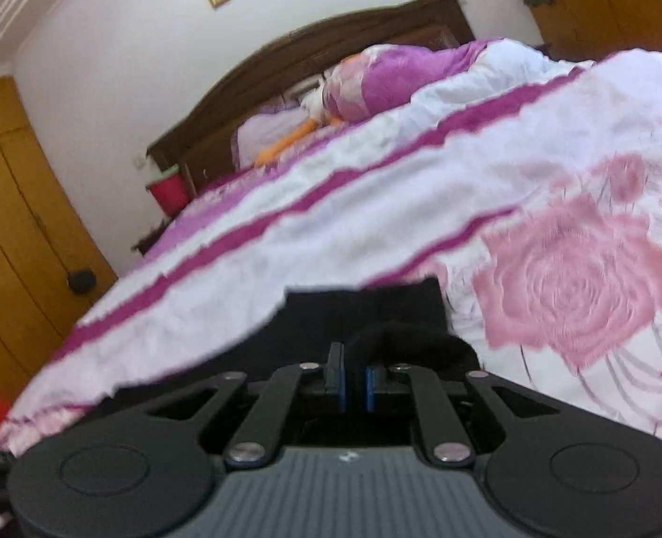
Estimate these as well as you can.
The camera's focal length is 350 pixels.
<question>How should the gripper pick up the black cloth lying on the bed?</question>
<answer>Pinch a loose fold of the fabric between the jaws and lift it slowly so it doesn't drag the bedding along.</answer>
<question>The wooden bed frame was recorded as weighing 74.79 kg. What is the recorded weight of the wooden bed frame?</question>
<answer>74.79 kg</answer>
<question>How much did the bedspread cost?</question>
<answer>The photo can't tell me its price.</answer>
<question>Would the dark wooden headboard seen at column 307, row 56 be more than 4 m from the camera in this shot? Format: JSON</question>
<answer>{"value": false}</answer>
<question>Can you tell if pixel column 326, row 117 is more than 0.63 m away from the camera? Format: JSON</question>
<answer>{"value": true}</answer>
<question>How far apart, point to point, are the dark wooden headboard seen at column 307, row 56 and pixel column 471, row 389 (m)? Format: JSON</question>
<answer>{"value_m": 2.08}</answer>
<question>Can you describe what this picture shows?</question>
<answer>A two-jawed gripper is in front of a bed with floral and striped bedding, with a black cloth on it and wooden furniture around the room.</answer>
